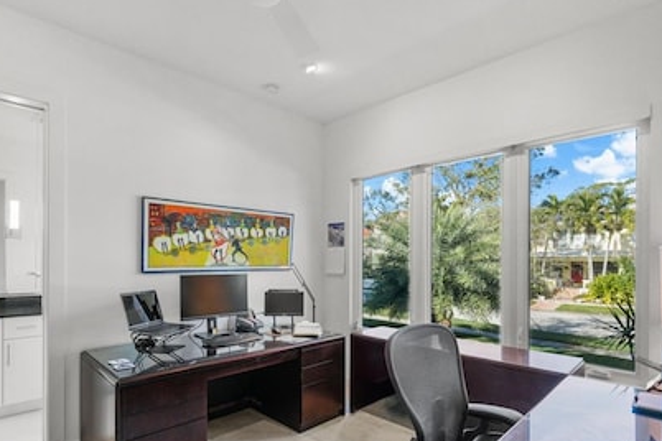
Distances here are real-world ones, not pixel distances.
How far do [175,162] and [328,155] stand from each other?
1.73 m

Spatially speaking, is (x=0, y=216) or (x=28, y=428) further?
(x=0, y=216)

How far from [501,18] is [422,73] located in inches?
30.8

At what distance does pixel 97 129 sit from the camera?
9.14 feet

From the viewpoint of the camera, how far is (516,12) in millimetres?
2593

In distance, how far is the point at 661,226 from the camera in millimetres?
2337

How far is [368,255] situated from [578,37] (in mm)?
2366

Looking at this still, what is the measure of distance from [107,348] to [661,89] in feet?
12.7

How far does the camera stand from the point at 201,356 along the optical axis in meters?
2.34

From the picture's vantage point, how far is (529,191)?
2.99 m

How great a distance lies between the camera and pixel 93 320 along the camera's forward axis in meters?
2.61

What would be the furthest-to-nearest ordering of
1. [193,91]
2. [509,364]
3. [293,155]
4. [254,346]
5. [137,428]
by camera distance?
[293,155], [193,91], [254,346], [509,364], [137,428]

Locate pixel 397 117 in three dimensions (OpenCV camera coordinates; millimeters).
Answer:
(614, -930, 3773)

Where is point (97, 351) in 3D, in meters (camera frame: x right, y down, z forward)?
(-1.58, 0.90, 2.47)

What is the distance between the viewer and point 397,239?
3.78 meters

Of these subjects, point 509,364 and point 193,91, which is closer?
point 509,364

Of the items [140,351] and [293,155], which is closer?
[140,351]

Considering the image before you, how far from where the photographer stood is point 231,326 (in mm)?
3278

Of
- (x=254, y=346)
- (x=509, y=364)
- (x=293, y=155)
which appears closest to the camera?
(x=509, y=364)

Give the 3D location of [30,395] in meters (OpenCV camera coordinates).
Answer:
(-2.64, 1.55, 3.13)

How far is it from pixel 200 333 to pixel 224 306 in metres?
0.37

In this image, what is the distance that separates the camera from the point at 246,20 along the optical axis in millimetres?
2654

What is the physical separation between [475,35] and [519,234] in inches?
56.7
